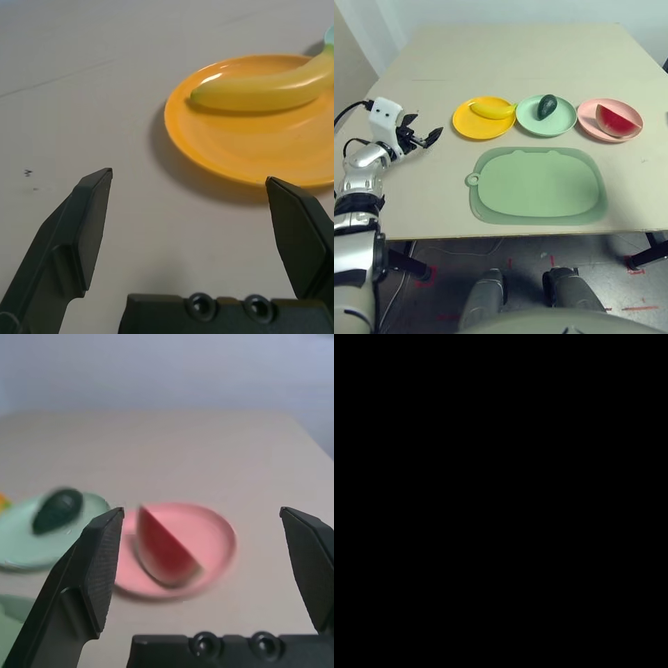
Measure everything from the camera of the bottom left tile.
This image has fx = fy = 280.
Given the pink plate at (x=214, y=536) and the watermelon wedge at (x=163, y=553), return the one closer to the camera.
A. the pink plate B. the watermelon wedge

B

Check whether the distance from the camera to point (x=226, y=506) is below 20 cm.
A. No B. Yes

A

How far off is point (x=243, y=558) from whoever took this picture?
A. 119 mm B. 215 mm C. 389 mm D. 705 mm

C

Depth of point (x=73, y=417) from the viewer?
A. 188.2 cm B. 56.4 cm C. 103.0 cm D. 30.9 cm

C

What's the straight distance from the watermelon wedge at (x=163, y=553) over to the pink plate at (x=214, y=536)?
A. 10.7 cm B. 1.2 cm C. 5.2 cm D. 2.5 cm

A

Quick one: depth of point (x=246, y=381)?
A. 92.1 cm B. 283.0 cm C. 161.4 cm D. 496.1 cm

A

